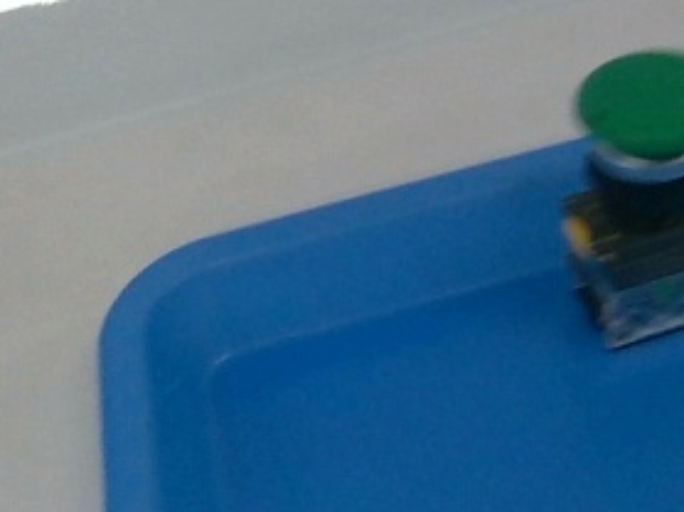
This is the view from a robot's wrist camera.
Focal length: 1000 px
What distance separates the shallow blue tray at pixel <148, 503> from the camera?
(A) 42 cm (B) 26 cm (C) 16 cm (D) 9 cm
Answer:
(B)
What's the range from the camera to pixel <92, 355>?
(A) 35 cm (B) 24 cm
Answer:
(A)
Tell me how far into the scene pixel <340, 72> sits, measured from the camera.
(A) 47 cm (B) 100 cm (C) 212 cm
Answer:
(A)
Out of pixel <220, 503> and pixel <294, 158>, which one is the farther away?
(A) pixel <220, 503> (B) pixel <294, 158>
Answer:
(B)
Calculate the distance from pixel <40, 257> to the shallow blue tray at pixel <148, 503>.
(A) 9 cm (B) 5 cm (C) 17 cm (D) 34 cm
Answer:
(C)
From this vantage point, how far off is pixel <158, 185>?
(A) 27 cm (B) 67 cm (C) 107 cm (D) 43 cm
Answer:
(D)
